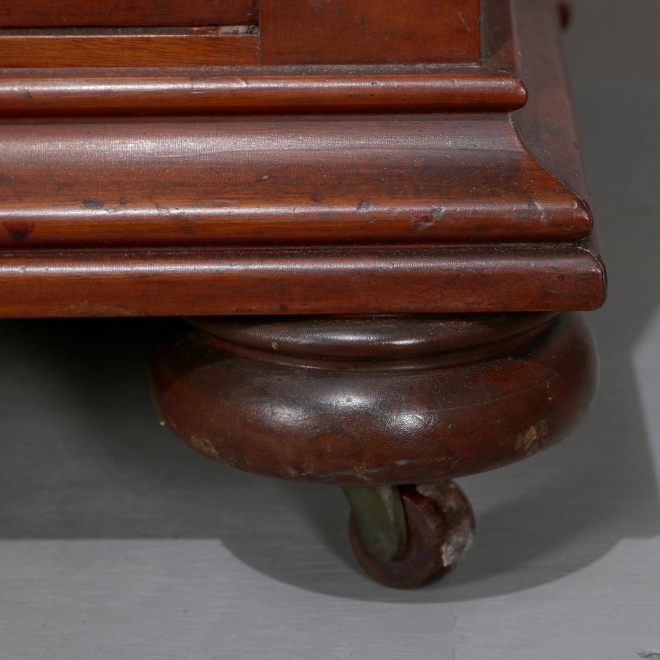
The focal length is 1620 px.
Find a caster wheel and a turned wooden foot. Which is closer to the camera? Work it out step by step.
Caster wheel: pixel (423, 537), depth: about 47.5 cm
Turned wooden foot: pixel (380, 412), depth: about 42.6 cm
Comparison: 42.6 < 47.5
Closer: turned wooden foot
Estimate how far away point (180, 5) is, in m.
0.416
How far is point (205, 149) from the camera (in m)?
0.414
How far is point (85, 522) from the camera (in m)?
0.526
